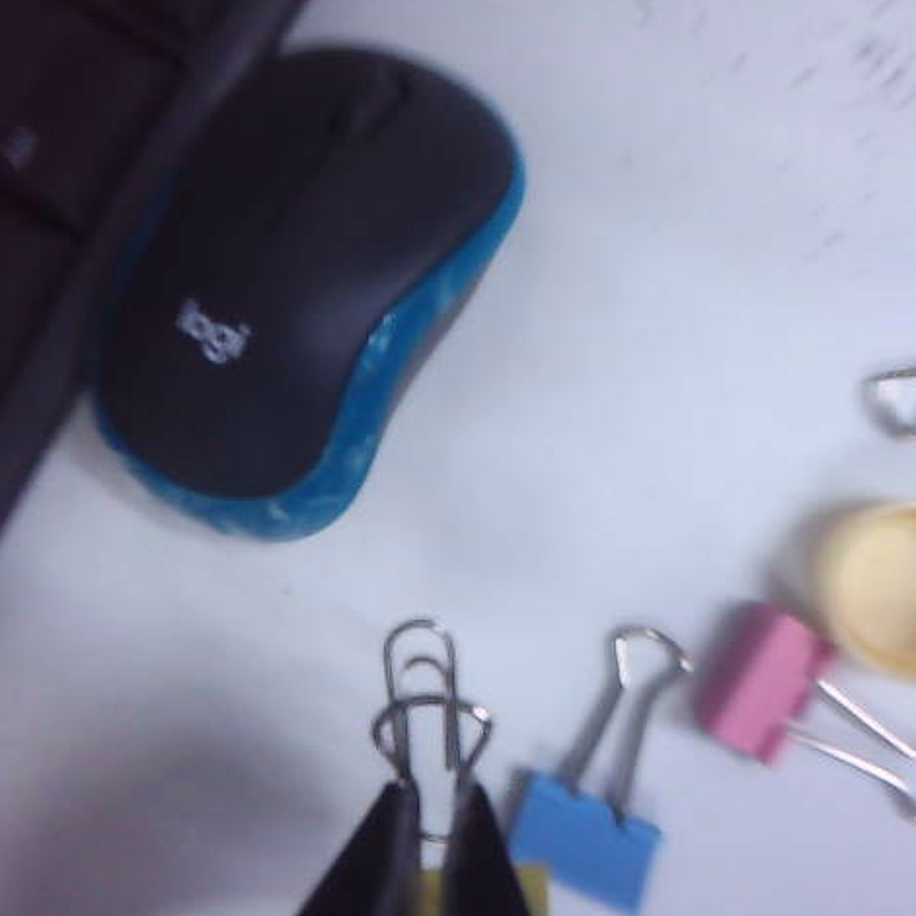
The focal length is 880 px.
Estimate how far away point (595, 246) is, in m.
0.17
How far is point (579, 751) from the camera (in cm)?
16.6
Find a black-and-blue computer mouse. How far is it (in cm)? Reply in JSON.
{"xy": [303, 291], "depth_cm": 14.1}
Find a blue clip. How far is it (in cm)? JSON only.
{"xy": [585, 837], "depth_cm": 15.7}
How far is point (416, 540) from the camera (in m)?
0.17
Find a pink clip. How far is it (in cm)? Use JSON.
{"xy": [764, 681], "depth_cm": 15.5}
